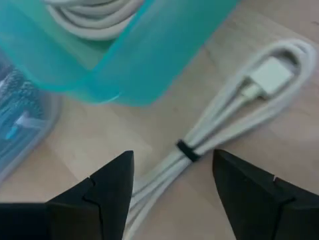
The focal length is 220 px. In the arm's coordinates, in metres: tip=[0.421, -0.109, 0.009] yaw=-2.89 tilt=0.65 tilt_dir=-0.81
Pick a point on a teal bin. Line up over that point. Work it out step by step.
Teal bin: at (157, 46)
Spot straight below the gripper: (178, 159)
Error right in the picture ≈ 0.001 m
Error up in the picture ≈ 0.048 m
Picture right, in the arm's axes = (cos(yaw), sin(yaw)) = (cos(-2.89), sin(-2.89)) = (-0.969, -0.249)
Picture up, in the arm's axes = (-sin(yaw), cos(yaw)) = (0.249, -0.969)
Move = error right × picture right + error up × picture up = 0.001 × (-0.969, -0.249) + 0.048 × (0.249, -0.969) = (0.011, -0.047) m
Target = tip + move = (0.421, -0.109) + (0.011, -0.047) = (0.432, -0.156) m
Length of the move = √(0.011² + (-0.047)²) = 0.048 m
Lined up before the move (within 0.02 m)? 0.048 ≥ 0.02, so no
